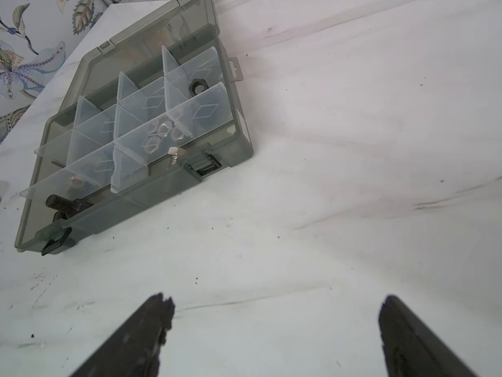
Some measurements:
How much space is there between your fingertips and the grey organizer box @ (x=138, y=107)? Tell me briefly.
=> 0.339 m, roughly.
